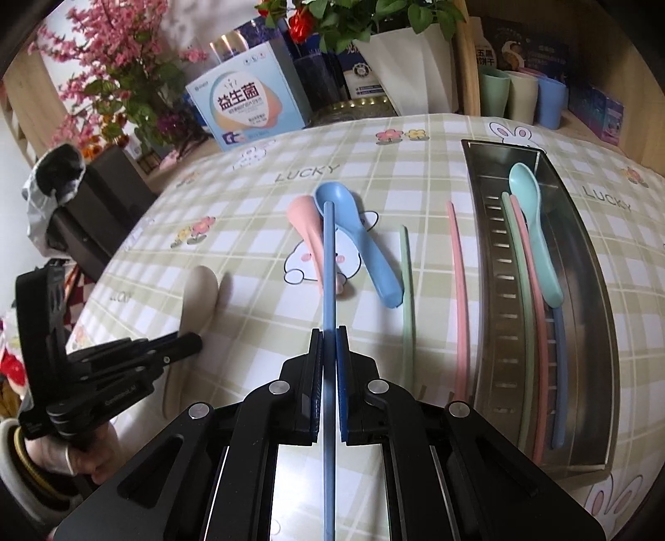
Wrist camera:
> which is deeper the pink spoon located at x=306, y=225 or the teal spoon located at x=534, y=225
the pink spoon
> depth of the white planter located at x=410, y=67
Measure in millimeters. A rough figure will do.
287 mm
> Quick one: depth of the blue chopstick located at x=328, y=266, in millimeters? A rough figure will do.
136 mm
> Compute the depth of the green chopstick located at x=407, y=291 in camera coordinates. Measure in millimeters. A rough figure will do.
175 mm
> I'm trying to figure out if pixel x=457, y=242 or the pink chopstick located at x=459, y=291 is closer to the camera. Which?
the pink chopstick located at x=459, y=291
> closer one? the blue spoon located at x=358, y=237 / pixel x=111, y=247
the blue spoon located at x=358, y=237
> Estimate how far the white planter located at x=410, y=67 lies from the green chopstick located at x=407, y=291 in the physical scene. Measure in millimeters. A rough figure will do.
362 mm
